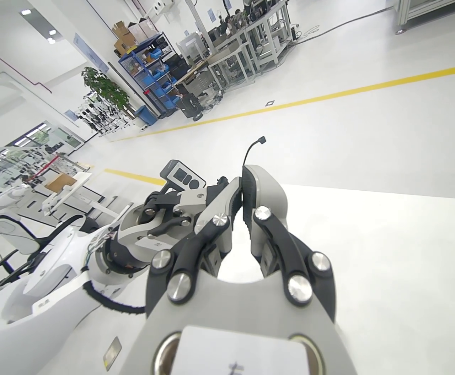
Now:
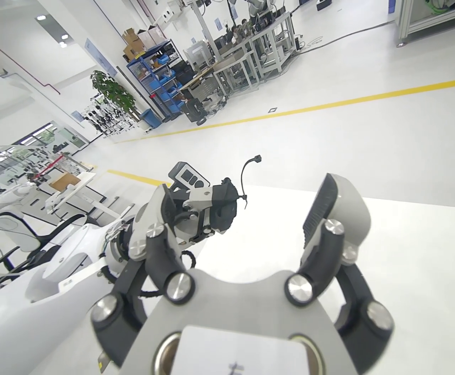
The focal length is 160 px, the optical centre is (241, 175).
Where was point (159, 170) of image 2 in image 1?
[156, 168]
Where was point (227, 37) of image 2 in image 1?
[221, 29]
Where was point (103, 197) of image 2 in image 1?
[102, 197]
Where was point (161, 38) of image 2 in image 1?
[153, 31]
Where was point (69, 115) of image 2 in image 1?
[63, 115]
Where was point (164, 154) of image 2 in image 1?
[161, 151]
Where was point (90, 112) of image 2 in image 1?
[84, 110]
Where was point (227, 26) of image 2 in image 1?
[221, 17]
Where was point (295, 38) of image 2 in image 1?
[292, 28]
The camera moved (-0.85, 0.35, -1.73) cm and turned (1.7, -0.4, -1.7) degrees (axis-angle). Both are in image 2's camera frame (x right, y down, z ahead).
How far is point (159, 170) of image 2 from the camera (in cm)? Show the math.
In image 1: (156, 168)
Lens distortion: small
Without the rotation = (156, 168) rotated by (-1.7, 0.4, 1.7) degrees = (158, 170)
Parallax in x = 158 − 159 = -1 px, too small to triangulate
Estimated depth ≈ 280.4 cm
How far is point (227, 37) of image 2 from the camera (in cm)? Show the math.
In image 1: (221, 29)
Lens distortion: small
Without the rotation = (221, 29) rotated by (-1.7, 0.4, 1.7) degrees = (227, 37)
Parallax in x = 227 − 227 = 0 px, too small to triangulate
Estimated depth ≈ 359.3 cm
